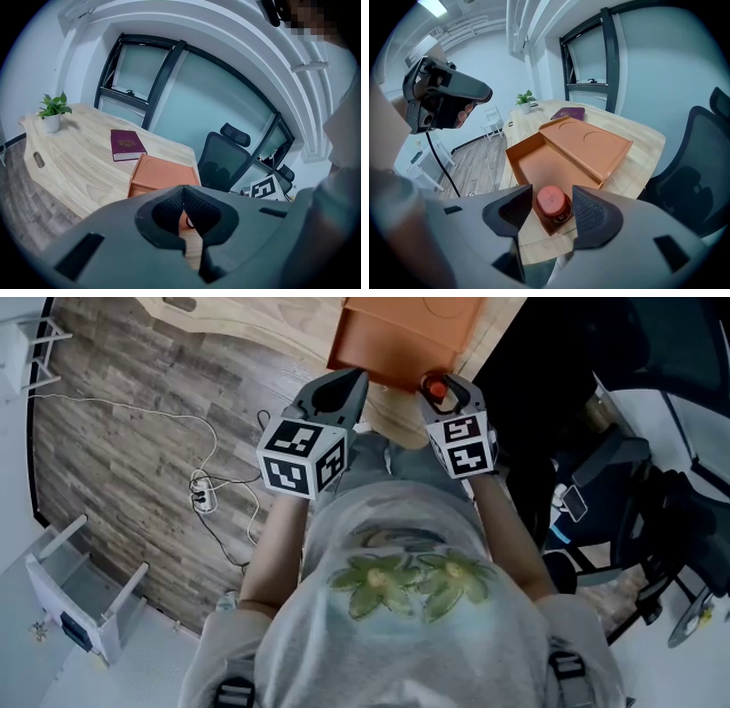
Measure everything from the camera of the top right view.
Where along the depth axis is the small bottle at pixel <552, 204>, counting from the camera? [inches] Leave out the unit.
2.9
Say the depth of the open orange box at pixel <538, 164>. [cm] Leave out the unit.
25.0
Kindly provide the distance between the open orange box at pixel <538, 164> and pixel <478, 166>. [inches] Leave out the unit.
68.8
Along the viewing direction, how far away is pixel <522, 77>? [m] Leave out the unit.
1.876
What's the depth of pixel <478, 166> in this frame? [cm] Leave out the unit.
132.1
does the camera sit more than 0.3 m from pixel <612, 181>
No.
